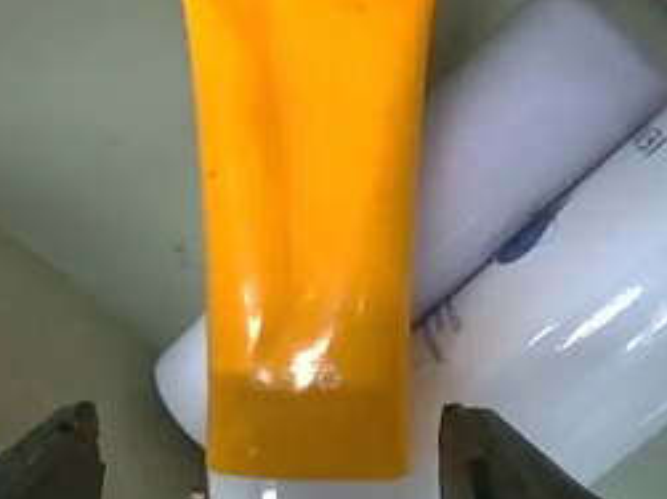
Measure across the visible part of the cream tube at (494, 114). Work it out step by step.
Actual span ≈ 3.0 cm
Opposite edges: (451, 71), (568, 188)
Span in pixels = √((568 - 451)² + (188 - 71)²) = 165 px
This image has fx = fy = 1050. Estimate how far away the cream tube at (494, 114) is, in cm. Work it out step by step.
Depth = focal length × actual span / span in pixels = 1050 × 3.0 / 165 = 19.1 cm
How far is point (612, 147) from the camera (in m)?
0.18
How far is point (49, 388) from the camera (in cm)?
18.9
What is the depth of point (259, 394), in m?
0.18
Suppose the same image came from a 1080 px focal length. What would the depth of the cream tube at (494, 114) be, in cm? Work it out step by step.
Depth = focal length × actual span / span in pixels = 1080 × 3.0 / 165 = 19.6 cm
